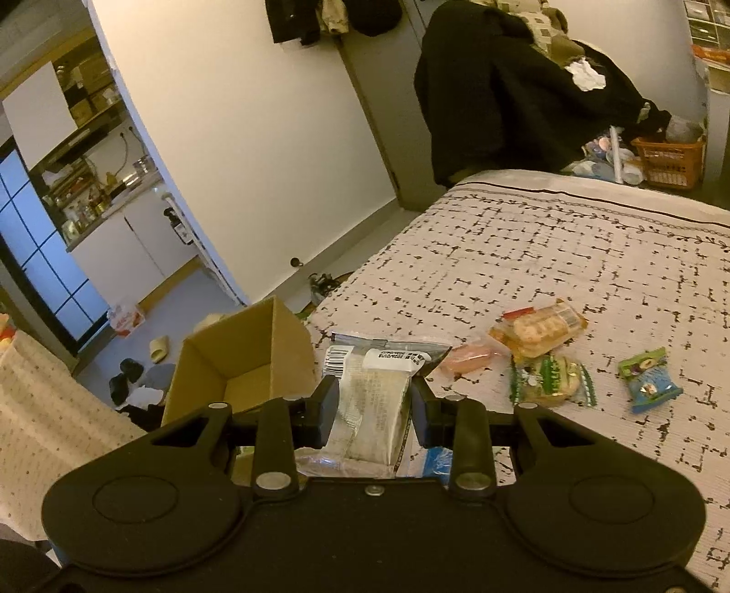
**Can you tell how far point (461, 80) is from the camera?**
0.53 metres

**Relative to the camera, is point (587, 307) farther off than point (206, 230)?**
no

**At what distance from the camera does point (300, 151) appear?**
1.35 metres

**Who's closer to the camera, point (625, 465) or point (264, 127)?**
point (625, 465)

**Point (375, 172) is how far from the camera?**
1.63 metres

